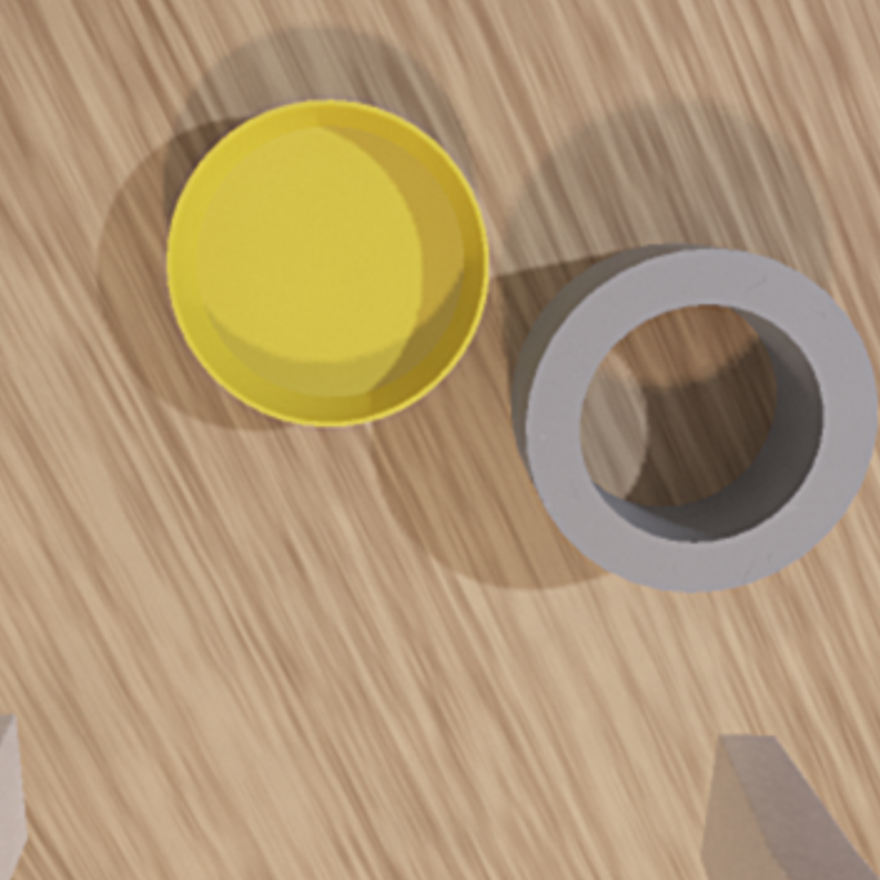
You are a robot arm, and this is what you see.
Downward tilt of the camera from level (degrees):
79
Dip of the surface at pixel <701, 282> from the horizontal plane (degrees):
0
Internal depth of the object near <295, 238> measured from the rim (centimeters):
2
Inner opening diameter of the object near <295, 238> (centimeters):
10
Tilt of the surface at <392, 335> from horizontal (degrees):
0
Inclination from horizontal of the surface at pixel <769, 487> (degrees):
90
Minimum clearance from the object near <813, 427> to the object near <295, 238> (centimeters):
2
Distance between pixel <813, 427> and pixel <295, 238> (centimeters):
18
